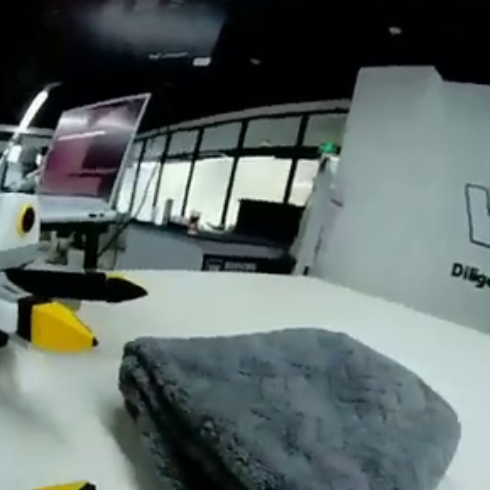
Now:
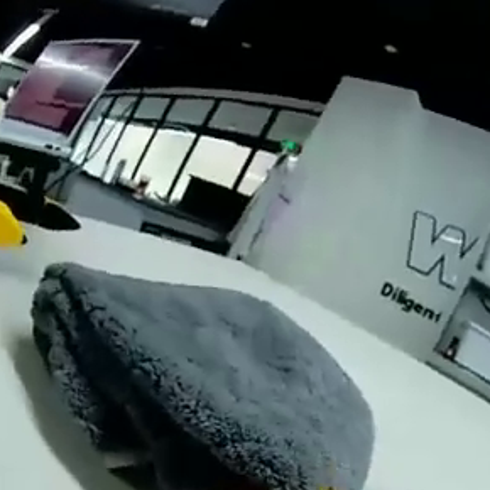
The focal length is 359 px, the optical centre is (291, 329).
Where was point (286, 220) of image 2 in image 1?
[343, 225]
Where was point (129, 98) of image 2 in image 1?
[158, 139]
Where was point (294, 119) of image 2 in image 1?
[325, 121]
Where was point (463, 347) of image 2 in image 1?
out of view
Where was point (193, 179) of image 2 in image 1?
[243, 202]
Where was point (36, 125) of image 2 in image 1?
[74, 196]
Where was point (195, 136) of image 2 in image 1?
[233, 159]
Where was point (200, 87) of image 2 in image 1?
[223, 112]
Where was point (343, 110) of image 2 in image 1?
[368, 102]
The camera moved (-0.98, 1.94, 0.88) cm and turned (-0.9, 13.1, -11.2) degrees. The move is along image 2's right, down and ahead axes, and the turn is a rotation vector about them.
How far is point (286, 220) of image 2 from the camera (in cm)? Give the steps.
In image 1: (343, 225)
Lens distortion: too large to triangulate
Depth by eye ≈ 289.9 cm
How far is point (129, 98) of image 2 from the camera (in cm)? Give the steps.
In image 1: (158, 139)
Lens distortion: too large to triangulate
Depth by eye ≈ 471.7 cm
